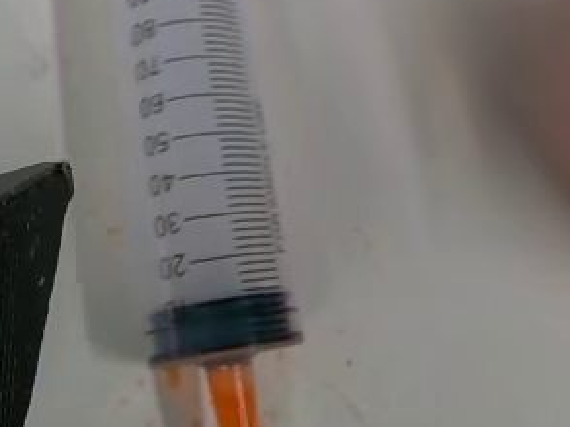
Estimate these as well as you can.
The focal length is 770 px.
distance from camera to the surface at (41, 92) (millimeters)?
208 millimeters
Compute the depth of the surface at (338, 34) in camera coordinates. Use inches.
9.4 inches
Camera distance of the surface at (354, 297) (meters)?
0.217 meters
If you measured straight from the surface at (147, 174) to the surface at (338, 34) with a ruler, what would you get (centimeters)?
8.5 centimeters
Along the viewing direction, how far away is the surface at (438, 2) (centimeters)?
25.2 centimeters
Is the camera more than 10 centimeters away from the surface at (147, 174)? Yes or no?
yes
